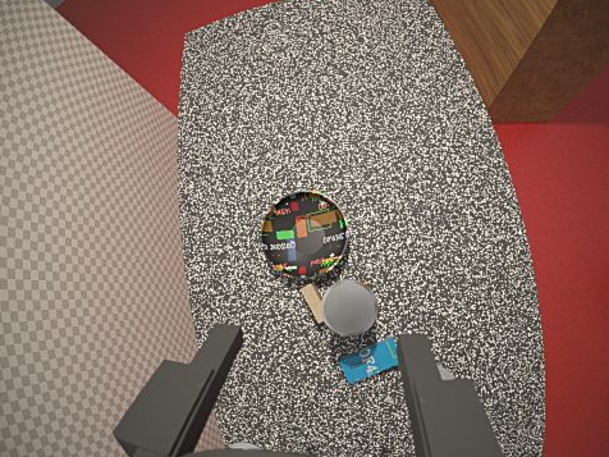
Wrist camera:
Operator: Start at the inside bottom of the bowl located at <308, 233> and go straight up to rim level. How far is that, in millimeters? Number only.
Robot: 33
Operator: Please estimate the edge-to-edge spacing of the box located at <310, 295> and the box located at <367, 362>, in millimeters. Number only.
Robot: 66
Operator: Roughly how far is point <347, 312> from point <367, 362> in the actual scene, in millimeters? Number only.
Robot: 131
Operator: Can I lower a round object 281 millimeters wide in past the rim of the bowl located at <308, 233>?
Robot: no
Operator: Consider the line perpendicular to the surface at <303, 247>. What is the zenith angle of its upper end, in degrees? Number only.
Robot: 2
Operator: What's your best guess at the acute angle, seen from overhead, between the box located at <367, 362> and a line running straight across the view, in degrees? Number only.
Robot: 23
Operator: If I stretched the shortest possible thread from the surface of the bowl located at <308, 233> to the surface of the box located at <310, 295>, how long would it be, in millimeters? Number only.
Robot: 7
